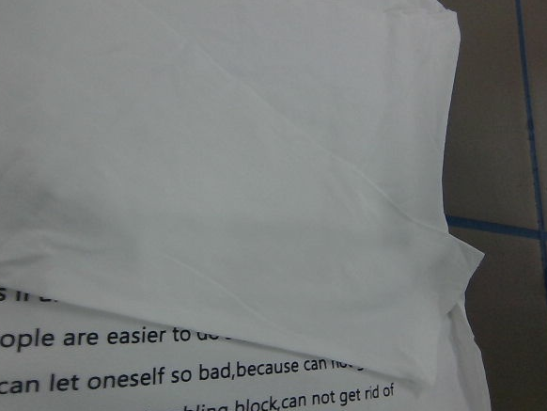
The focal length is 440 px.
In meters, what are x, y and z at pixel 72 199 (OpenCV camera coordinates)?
(-0.112, -0.003, 0.243)

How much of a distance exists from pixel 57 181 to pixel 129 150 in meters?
0.044

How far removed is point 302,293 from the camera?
308 mm

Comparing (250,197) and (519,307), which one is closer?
(250,197)

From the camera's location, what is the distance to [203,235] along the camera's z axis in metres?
0.279

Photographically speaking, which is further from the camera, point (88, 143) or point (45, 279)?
point (88, 143)

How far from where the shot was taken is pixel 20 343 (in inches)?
8.71

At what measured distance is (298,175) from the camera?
1.066 ft

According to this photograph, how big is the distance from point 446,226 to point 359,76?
0.154 metres

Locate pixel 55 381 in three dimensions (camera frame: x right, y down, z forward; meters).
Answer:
(-0.113, 0.091, 0.226)

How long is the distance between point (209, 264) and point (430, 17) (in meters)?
0.345

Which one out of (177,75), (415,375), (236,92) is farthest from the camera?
(415,375)

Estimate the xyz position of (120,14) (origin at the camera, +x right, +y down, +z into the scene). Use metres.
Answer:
(-0.097, -0.121, 0.277)

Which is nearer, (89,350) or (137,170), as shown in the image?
(89,350)

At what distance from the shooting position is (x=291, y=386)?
292 millimetres

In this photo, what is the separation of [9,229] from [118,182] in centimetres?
6.1

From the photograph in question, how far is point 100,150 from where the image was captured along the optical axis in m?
0.256

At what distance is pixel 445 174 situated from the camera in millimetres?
415

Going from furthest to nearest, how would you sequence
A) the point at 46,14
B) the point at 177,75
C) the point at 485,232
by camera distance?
the point at 485,232, the point at 177,75, the point at 46,14

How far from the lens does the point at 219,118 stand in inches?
11.82

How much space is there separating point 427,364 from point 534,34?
1.462 feet

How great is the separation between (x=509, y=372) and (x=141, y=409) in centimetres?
34.5

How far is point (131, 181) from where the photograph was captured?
0.262m
